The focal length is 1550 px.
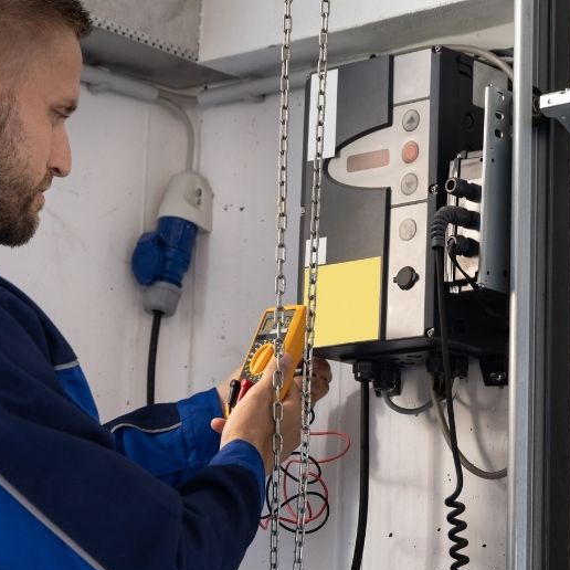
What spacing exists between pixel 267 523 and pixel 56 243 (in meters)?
0.66

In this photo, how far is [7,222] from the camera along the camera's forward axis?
6.82ft

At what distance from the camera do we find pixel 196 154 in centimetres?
321

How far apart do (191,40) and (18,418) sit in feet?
4.97

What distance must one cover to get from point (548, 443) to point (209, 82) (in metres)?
1.18

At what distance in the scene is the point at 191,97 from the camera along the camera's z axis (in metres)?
3.23

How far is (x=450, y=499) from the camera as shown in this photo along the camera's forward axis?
8.35 ft

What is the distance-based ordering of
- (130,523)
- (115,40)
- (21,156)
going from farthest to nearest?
(115,40)
(21,156)
(130,523)

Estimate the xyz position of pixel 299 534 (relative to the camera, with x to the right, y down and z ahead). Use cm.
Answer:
(2, 37, 230)

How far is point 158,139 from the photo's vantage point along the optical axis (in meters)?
3.16

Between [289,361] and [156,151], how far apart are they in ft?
3.21

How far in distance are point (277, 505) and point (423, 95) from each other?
0.73m

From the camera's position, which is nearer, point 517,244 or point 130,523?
point 130,523

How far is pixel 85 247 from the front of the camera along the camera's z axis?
3.00 m

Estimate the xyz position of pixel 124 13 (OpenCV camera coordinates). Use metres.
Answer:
(-0.30, -0.51, 2.93)

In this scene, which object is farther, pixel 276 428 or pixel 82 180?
pixel 82 180

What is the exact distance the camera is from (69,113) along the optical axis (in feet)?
7.12

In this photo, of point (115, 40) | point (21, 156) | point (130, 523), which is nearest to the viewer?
point (130, 523)

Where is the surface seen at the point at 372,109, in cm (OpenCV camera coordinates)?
(15, -30, 266)

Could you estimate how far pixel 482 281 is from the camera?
2.40 m

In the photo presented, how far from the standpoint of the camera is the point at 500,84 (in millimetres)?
2645

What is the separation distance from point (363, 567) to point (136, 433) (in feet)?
1.81

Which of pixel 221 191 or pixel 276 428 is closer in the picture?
pixel 276 428
